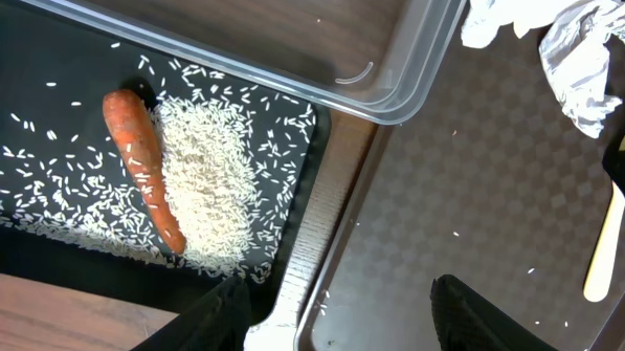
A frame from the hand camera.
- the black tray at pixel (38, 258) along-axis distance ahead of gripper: 0.131m.
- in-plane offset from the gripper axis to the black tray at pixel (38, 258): 0.228m to the left, 0.099m down.
